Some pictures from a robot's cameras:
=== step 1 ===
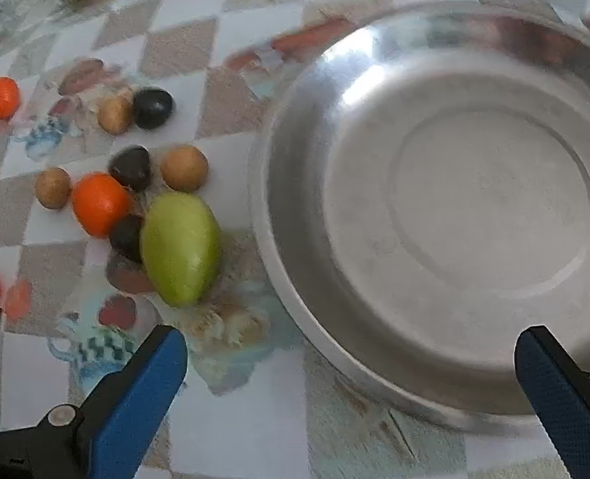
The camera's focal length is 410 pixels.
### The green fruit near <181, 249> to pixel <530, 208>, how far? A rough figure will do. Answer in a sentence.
From the green fruit near <181, 249> to pixel <530, 208> it is 171 mm.

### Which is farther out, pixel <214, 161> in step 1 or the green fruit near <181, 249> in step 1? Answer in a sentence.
Between pixel <214, 161> in step 1 and the green fruit near <181, 249> in step 1, the one lying at greater depth is pixel <214, 161> in step 1.

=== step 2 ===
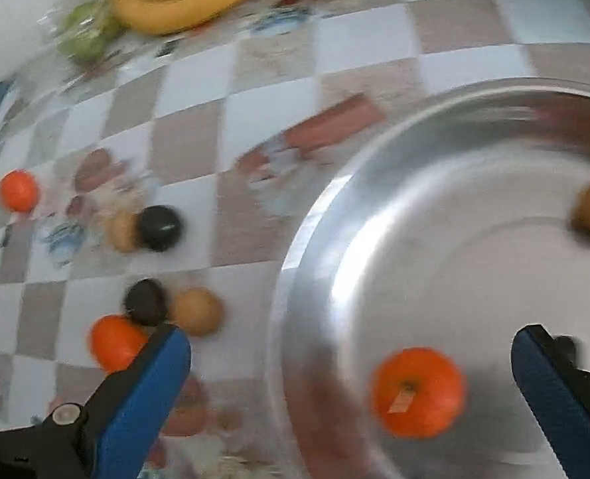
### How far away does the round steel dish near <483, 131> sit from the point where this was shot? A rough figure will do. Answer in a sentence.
From the viewpoint of this photo, the round steel dish near <483, 131> is 179 mm away.

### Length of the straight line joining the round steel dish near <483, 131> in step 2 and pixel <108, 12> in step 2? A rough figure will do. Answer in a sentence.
The segment joining the round steel dish near <483, 131> in step 2 and pixel <108, 12> in step 2 has a length of 405 mm.

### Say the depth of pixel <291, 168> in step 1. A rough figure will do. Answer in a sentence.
Looking through the camera, pixel <291, 168> in step 1 is about 196 mm away.

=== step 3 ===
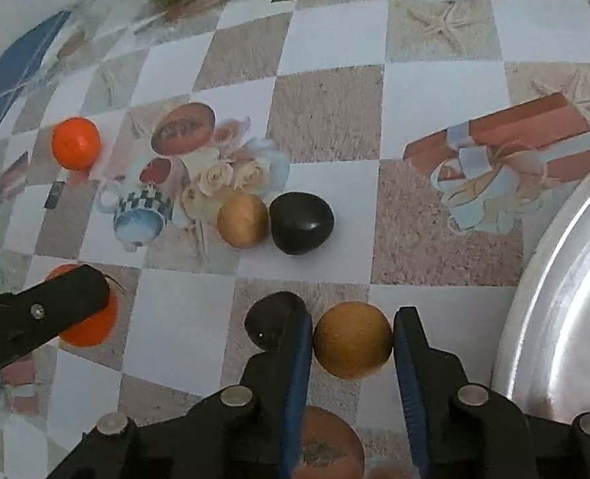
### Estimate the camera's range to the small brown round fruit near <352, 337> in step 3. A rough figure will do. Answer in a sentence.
The distance between the lens and the small brown round fruit near <352, 337> in step 3 is 125 mm.

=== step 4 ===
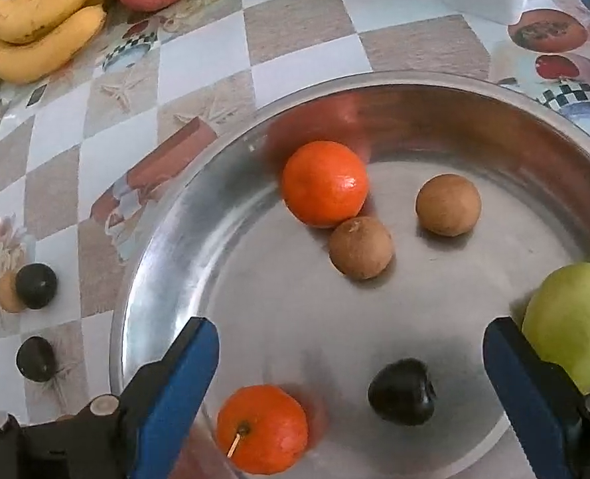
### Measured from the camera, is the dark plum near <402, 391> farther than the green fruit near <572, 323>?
Yes

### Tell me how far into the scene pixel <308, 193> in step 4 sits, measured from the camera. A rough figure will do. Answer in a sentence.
The distance between the lens and pixel <308, 193> in step 4 is 164 mm.

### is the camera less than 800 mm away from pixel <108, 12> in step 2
Yes

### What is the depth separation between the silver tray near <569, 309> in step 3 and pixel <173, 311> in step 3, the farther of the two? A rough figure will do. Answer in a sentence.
Compared with the silver tray near <569, 309> in step 3, pixel <173, 311> in step 3 is farther from the lens by 78 mm.

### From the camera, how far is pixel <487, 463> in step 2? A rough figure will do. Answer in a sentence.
In camera coordinates, pixel <487, 463> in step 2 has a depth of 142 mm.

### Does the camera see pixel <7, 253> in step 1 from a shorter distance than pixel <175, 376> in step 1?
No

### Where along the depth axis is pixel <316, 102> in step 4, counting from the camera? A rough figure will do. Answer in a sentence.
The camera depth at pixel <316, 102> in step 4 is 172 mm.

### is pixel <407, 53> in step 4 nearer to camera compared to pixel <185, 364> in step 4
No

